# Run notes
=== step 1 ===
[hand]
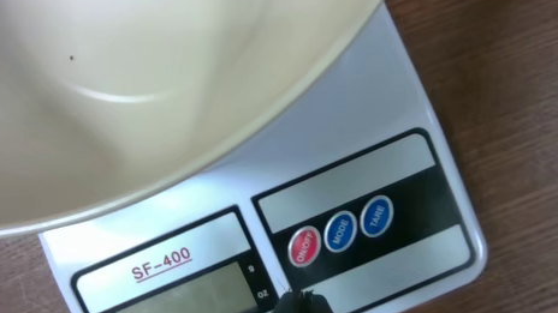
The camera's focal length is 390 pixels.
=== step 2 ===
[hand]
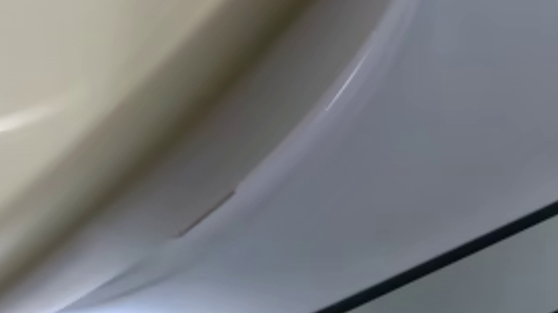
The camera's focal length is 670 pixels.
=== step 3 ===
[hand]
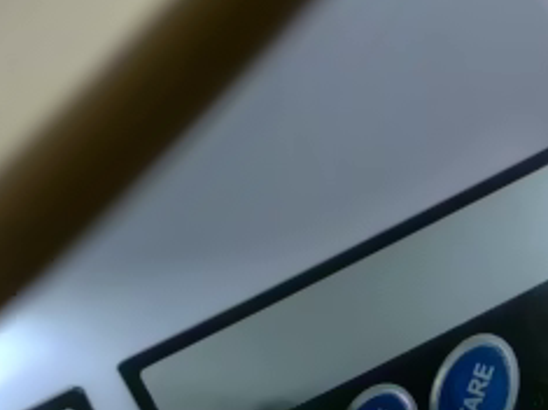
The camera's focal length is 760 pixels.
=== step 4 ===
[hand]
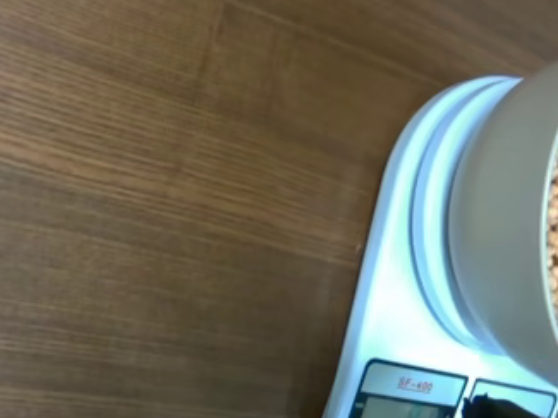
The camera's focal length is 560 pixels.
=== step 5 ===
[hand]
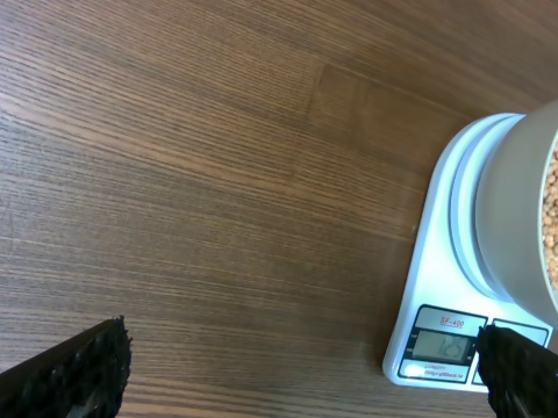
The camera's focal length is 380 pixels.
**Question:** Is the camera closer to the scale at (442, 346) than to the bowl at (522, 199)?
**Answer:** No.

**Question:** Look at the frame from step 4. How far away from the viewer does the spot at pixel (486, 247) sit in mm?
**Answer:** Around 222 mm.

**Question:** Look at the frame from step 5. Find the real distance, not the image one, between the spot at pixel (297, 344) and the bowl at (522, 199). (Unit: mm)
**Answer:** Around 161 mm.

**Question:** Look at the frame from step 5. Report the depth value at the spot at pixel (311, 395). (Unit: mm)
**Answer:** Around 251 mm.

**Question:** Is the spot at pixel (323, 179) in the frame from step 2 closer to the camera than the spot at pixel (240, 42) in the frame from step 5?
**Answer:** Yes.

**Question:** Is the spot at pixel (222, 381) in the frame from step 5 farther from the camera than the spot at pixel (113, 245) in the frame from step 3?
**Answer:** Yes.

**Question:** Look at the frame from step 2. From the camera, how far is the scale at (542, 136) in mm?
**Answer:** Around 99 mm.

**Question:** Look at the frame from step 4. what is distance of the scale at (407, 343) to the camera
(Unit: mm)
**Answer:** Around 272 mm.

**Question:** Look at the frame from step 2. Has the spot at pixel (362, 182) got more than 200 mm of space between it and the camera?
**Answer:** No.

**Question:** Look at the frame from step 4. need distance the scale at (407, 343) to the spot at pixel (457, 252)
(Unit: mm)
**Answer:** Around 56 mm.

